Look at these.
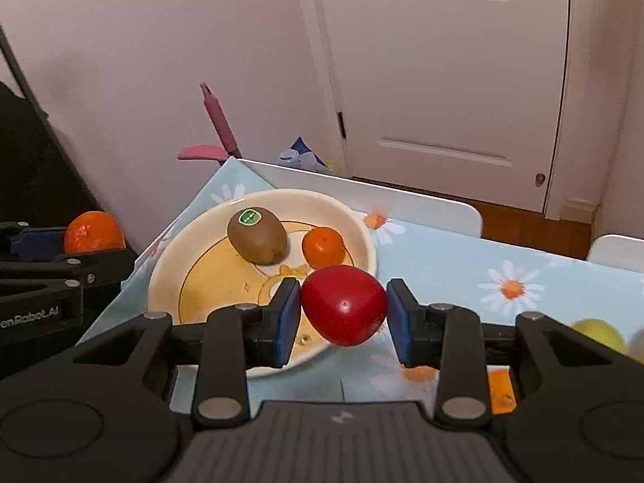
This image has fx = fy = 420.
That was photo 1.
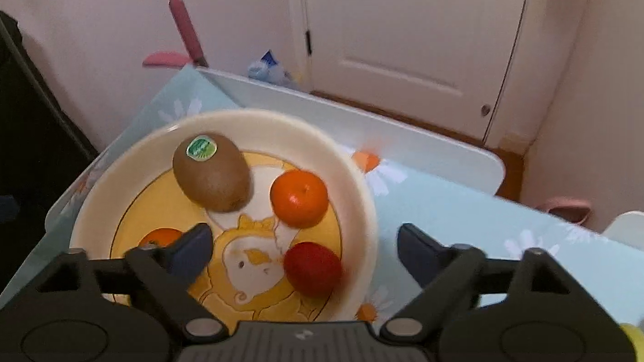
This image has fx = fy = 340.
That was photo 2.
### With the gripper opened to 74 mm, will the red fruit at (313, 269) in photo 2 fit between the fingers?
yes

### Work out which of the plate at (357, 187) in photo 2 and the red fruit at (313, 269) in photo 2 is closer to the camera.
The red fruit.

